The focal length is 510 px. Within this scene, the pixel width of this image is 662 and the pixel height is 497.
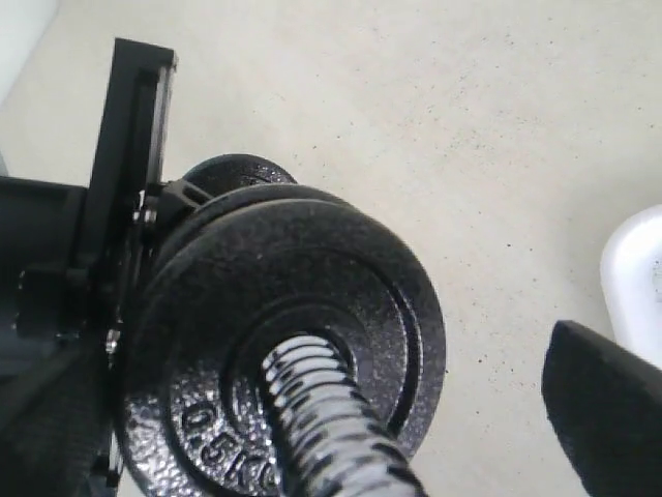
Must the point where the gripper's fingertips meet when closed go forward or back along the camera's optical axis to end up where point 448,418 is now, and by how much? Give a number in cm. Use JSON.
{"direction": "forward", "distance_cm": 15.7}

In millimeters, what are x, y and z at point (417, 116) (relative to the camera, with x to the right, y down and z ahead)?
(59, -74, 340)

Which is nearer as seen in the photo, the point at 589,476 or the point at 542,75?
the point at 589,476

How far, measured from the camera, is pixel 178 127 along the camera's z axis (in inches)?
19.37

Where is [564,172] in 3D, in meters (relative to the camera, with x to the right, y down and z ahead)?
(0.127, -0.030, 0.277)

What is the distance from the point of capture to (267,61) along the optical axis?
1.453ft

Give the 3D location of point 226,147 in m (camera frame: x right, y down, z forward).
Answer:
(-0.089, -0.070, 0.445)

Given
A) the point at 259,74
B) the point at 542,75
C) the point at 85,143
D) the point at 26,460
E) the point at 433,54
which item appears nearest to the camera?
the point at 26,460

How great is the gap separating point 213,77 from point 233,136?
0.077m

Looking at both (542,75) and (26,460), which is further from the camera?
(542,75)

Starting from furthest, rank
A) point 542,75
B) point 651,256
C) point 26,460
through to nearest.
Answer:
point 542,75 → point 651,256 → point 26,460

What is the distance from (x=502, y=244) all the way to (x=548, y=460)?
0.358ft

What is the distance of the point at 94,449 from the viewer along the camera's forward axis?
108 millimetres

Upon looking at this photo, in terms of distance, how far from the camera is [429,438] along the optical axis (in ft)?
0.917

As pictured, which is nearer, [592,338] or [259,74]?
[592,338]

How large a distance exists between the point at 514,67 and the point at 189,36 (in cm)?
34.5

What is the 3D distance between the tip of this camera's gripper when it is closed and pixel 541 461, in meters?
0.181

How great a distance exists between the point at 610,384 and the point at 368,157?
10.75 inches

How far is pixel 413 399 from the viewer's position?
4.90 inches

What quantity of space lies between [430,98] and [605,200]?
128 mm

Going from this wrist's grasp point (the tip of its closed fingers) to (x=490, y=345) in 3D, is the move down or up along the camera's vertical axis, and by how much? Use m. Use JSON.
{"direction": "down", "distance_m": 0.029}

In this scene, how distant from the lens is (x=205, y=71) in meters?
0.492

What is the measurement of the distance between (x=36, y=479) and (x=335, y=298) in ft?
0.213

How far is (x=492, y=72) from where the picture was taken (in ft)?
1.038

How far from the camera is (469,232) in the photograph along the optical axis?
29.8cm

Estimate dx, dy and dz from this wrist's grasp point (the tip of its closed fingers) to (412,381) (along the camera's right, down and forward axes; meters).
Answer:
(0.019, 0.003, 0.004)

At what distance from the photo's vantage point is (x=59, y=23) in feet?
2.359
